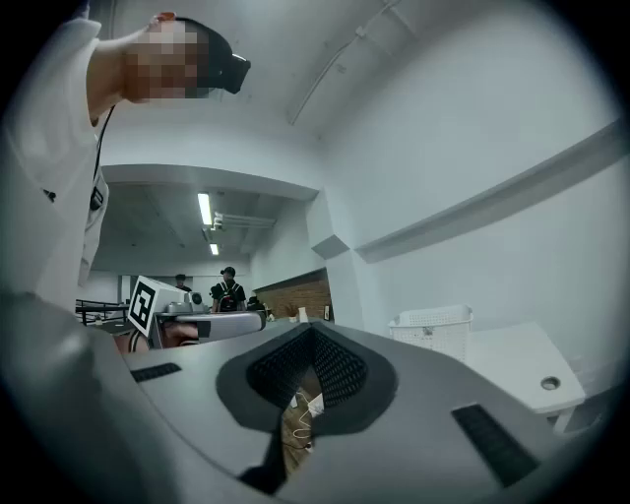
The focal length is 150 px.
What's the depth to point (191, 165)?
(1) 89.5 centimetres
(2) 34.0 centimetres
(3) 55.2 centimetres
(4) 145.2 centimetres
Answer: 1
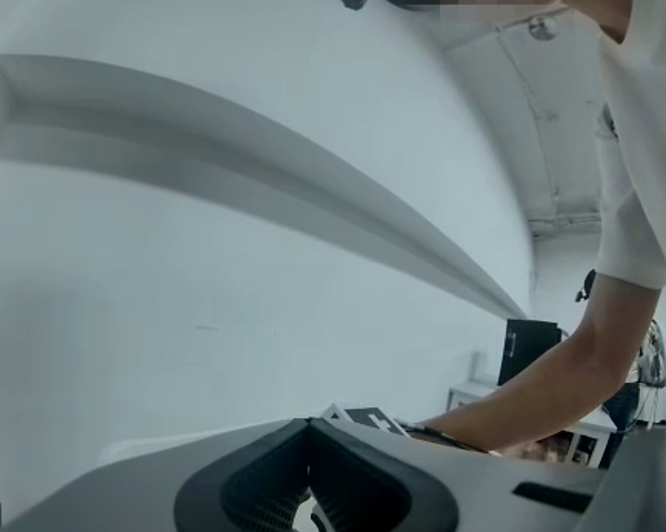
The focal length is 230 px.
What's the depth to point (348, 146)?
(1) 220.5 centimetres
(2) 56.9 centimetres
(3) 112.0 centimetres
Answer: 2
